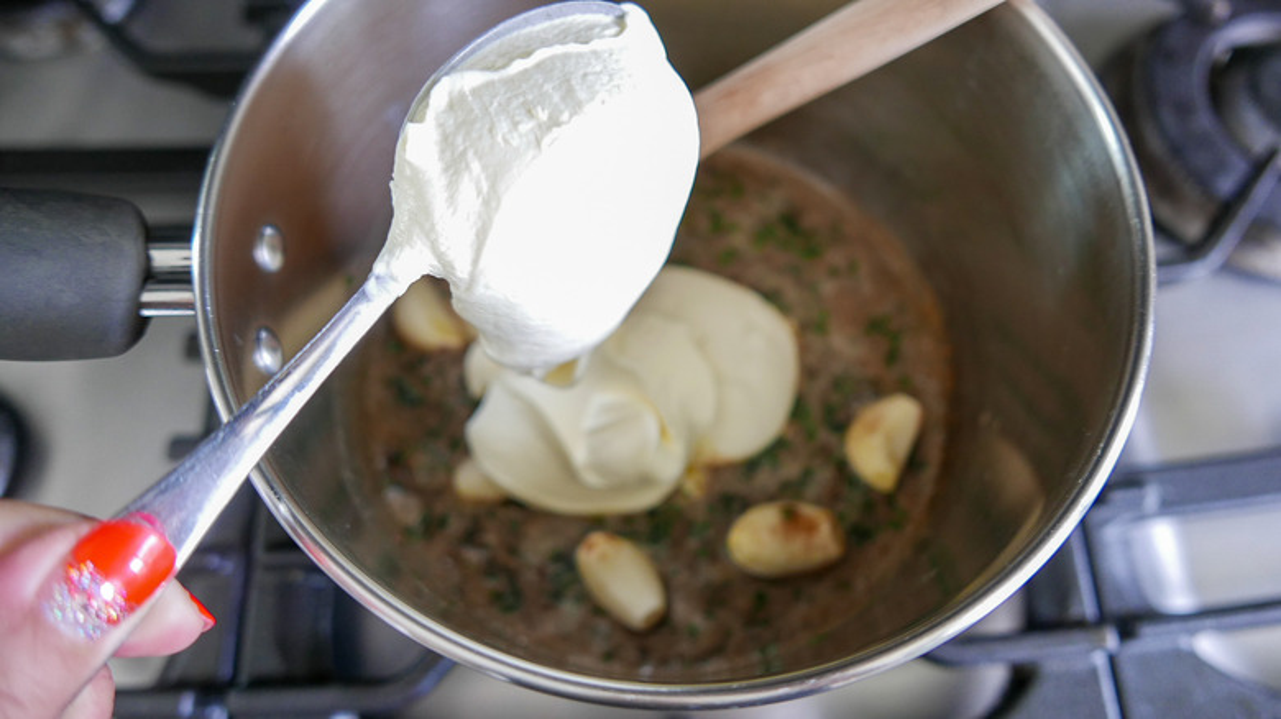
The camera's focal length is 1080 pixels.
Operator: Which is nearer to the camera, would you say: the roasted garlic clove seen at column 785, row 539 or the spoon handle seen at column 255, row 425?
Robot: The spoon handle
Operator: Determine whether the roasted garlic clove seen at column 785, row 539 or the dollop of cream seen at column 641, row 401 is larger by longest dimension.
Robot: The dollop of cream
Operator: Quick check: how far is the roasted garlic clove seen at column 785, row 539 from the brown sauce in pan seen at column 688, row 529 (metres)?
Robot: ~0.028 metres
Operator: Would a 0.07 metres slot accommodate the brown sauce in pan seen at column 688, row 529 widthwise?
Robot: No
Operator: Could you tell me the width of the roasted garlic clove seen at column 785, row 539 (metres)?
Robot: ~0.019 metres
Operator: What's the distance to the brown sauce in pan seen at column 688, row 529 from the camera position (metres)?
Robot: ~0.289 metres
